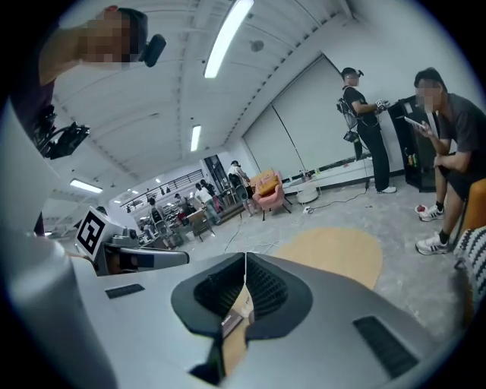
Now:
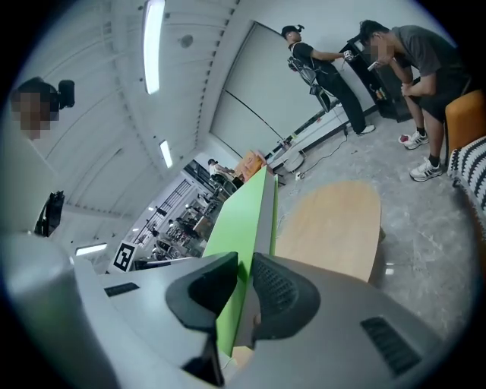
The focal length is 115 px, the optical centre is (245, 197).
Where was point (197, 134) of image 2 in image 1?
[230, 133]
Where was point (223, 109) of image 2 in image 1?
[263, 122]
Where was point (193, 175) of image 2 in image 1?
[210, 168]
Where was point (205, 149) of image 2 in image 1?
[231, 150]
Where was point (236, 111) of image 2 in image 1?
[274, 128]
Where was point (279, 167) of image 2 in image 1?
[291, 194]
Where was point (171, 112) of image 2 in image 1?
[217, 103]
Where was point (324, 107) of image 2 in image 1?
[355, 155]
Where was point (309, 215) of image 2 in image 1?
[305, 247]
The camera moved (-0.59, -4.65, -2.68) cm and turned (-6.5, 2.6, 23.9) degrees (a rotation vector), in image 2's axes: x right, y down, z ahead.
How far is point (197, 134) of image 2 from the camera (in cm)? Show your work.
Match in image 1: (230, 133)
Lens distortion: too large to triangulate
Depth by eye ≈ 424.2 cm
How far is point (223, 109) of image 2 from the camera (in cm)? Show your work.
Match in image 1: (263, 122)
Lens distortion: too large to triangulate
Depth by eye ≈ 311.4 cm
